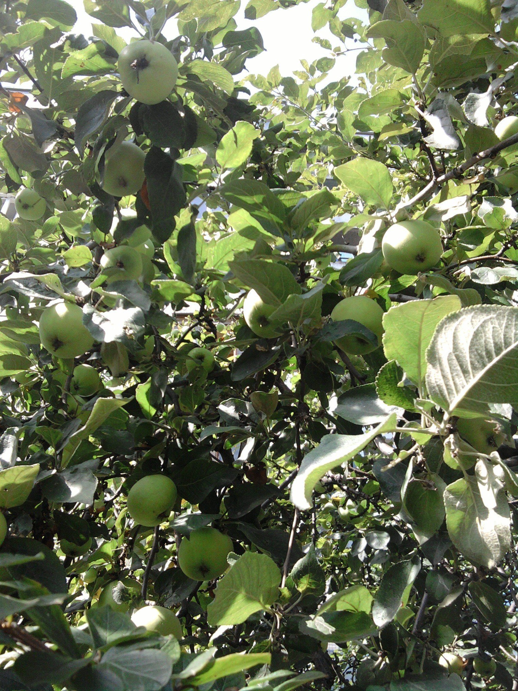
- the green leaf seen at x=329, y=460 measured length: 8.8cm
- 3D dist the green leaf seen at x=329, y=460 to the small green apple seen at x=147, y=71: 44.1cm
- the small green apple seen at x=147, y=71 depth value: 63.3cm
- width across the thin twig seen at x=150, y=562: 0.5cm
